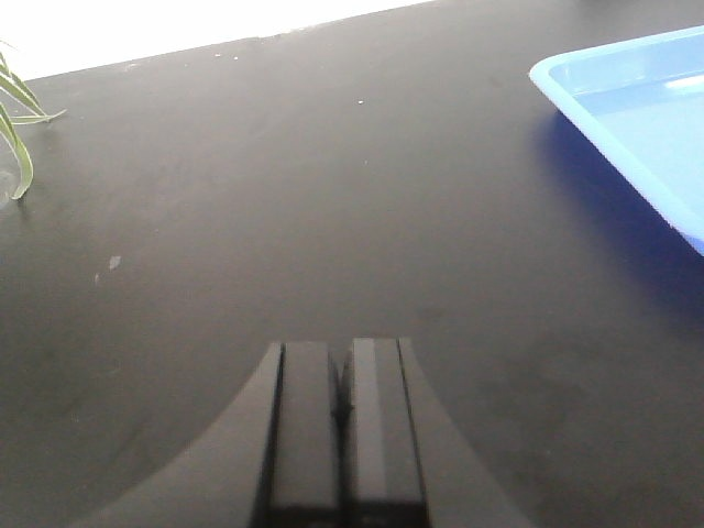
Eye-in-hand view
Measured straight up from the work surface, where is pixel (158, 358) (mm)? 0 millimeters
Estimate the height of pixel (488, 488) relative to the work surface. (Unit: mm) 144 millimeters
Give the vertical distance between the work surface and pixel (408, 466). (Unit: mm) 142 millimeters
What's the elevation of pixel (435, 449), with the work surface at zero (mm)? 141 millimeters
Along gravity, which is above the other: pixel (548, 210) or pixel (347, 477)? pixel (347, 477)
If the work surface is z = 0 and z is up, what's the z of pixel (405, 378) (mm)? 135 millimeters
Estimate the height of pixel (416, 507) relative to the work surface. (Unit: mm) 144 millimeters
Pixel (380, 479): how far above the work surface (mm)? 143 millimeters
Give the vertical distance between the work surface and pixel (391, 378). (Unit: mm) 136 millimeters
